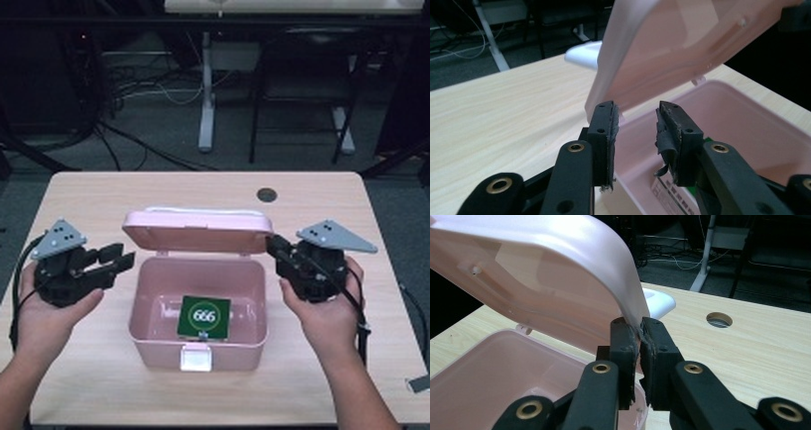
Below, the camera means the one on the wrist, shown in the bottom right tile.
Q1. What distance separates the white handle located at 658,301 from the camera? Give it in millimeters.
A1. 170 mm

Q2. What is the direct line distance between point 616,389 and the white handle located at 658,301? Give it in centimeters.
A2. 11.9 cm

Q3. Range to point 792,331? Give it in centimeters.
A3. 40.0 cm

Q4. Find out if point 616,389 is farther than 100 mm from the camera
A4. no

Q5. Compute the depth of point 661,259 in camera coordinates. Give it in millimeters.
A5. 2000 mm

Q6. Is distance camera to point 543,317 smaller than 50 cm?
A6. yes

